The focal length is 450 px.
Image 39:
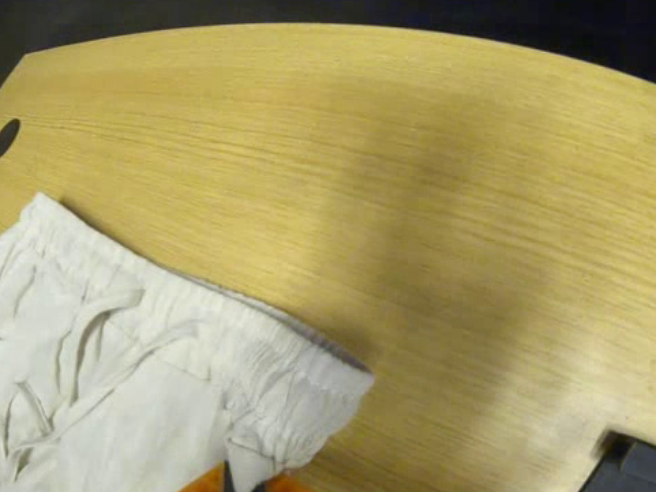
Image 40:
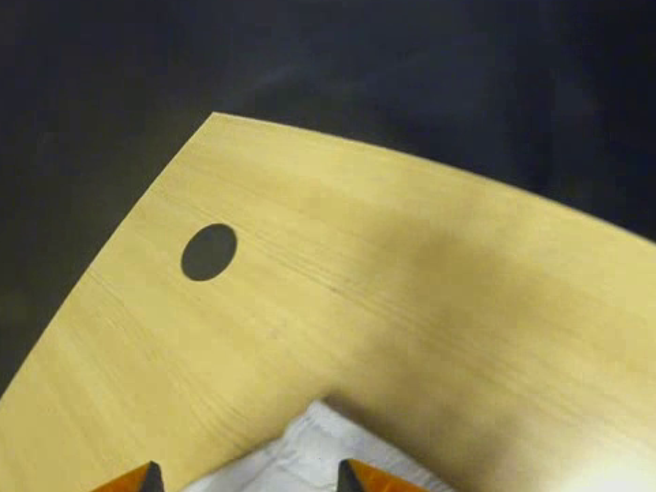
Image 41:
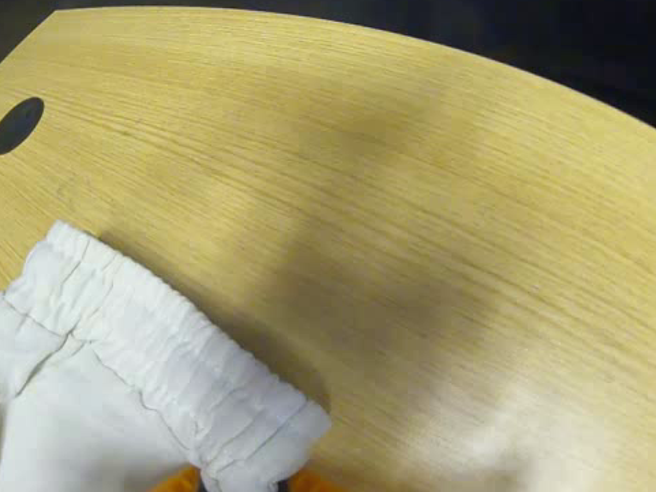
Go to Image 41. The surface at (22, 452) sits 126 millimetres from the camera.
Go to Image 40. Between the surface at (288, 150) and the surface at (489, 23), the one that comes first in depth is the surface at (288, 150).
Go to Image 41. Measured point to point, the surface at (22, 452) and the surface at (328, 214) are 167 millimetres apart.
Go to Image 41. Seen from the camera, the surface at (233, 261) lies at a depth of 169 millimetres.
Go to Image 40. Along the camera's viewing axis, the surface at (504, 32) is 452 millimetres out.
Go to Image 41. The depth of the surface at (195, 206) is 183 millimetres.
